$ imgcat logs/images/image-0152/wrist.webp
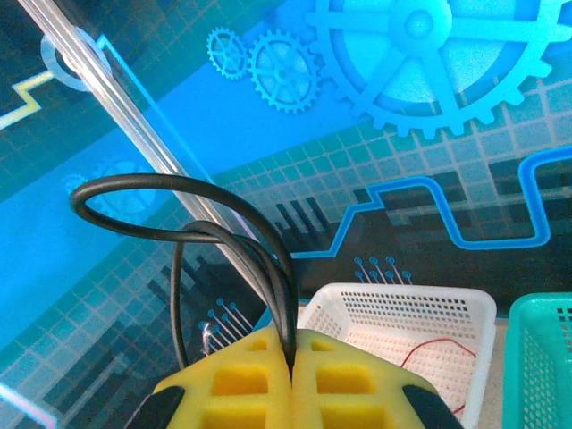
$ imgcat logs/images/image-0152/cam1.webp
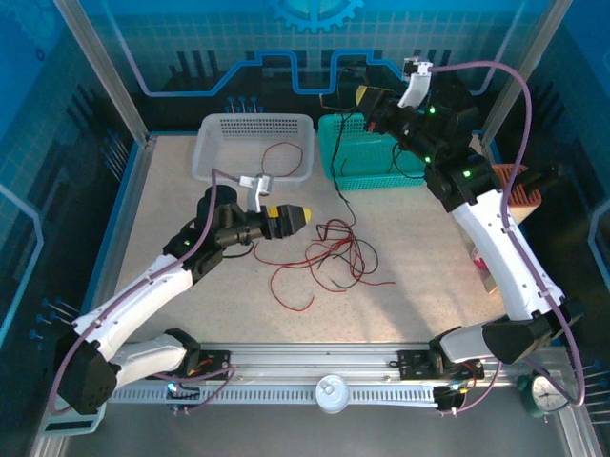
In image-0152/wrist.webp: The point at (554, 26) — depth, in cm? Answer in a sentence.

Along the camera's viewing axis, the point at (554, 26) is 33.8 cm out.

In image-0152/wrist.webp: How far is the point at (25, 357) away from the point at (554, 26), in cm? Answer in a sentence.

Going straight from the point at (25, 357) to the point at (554, 26) covers 87.7 cm.

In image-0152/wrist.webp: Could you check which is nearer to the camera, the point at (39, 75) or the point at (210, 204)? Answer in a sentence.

Weighing the point at (39, 75) against the point at (210, 204) for camera distance, the nearer is the point at (39, 75).

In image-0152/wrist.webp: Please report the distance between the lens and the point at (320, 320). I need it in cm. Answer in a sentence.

The range from the camera to the point at (320, 320) is 72.6 cm.

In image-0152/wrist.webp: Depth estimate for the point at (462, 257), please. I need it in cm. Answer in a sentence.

Measured from the camera, the point at (462, 257) is 57.9 cm away.

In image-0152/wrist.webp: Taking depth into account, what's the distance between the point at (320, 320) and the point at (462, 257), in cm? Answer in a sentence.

The 3D distance between the point at (320, 320) and the point at (462, 257) comes to 30.5 cm.

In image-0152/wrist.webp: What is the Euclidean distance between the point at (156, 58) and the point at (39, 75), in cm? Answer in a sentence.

A string stretched from the point at (156, 58) to the point at (39, 75) would measure 23.7 cm.

